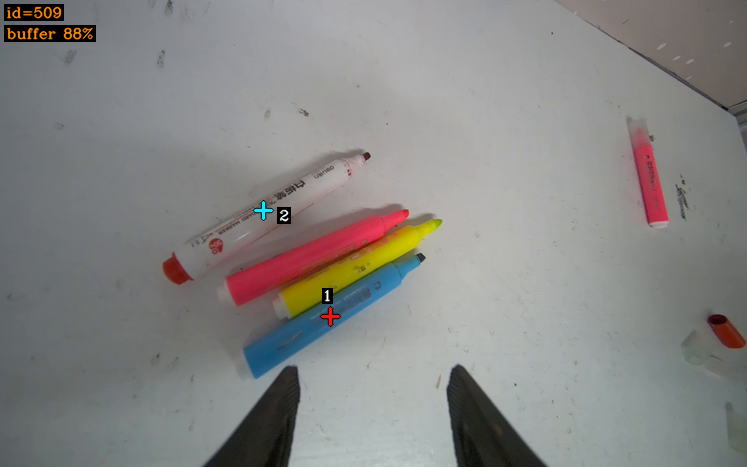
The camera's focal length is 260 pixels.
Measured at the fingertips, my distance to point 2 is ten centimetres.
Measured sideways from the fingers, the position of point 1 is two centimetres left.
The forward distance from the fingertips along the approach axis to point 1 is five centimetres.
